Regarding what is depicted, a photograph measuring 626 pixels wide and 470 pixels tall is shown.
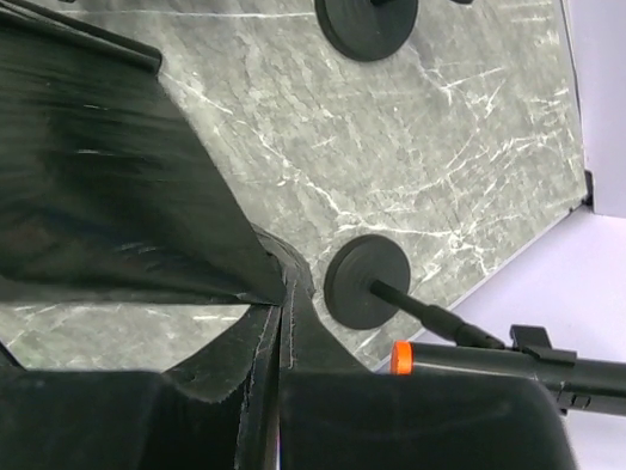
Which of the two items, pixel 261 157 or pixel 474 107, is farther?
pixel 474 107

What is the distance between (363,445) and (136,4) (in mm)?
422

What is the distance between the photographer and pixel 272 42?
1.415 feet

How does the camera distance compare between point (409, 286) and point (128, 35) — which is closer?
point (128, 35)

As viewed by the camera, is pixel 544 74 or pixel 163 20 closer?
pixel 163 20

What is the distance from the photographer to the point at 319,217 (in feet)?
1.62

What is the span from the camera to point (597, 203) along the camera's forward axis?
2.357 feet

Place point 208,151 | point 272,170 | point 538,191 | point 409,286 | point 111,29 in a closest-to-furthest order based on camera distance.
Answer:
point 111,29 → point 208,151 → point 272,170 → point 409,286 → point 538,191

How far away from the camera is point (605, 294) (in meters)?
0.58

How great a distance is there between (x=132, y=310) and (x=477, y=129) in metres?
0.44

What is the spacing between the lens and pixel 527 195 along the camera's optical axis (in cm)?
64.0

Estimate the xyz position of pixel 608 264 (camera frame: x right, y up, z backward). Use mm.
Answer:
(390, -39, -623)

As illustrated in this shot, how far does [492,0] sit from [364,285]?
14.21 inches

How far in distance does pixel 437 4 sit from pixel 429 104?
0.11 m

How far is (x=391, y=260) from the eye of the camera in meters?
0.53

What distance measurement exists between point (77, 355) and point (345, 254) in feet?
0.91

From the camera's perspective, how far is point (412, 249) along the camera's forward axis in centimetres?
56.4

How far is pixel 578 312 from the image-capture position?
1.888ft

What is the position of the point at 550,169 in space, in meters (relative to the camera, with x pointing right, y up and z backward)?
(0.328, 0.091, -0.652)

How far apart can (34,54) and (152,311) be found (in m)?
0.23

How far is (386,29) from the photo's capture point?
1.524 ft

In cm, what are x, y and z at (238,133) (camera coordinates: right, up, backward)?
(-7.0, 9.5, -43.5)

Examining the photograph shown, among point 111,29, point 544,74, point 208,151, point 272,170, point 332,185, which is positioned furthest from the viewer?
point 544,74
